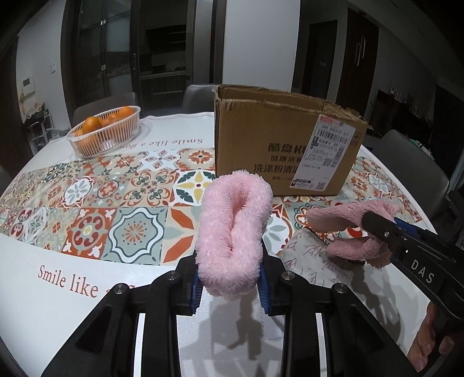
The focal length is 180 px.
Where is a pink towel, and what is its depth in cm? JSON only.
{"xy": [237, 200], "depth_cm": 11.6}
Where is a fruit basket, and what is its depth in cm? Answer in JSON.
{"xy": [87, 144], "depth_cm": 33.5}
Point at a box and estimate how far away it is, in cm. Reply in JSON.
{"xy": [263, 132], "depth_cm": 20.6}
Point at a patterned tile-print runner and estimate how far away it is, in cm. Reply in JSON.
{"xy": [123, 208], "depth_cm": 24.9}
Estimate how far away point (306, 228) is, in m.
0.229
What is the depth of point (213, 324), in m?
0.145
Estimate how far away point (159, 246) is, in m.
0.208
